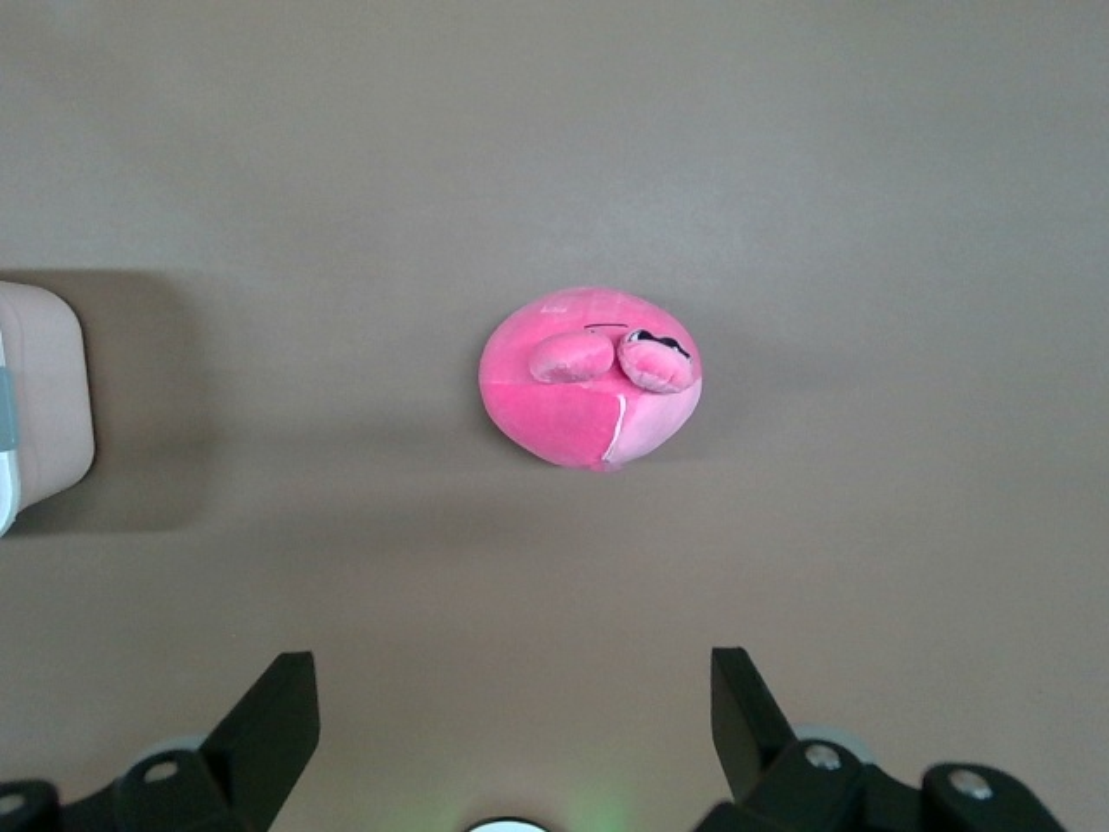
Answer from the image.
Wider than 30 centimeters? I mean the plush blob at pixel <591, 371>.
no

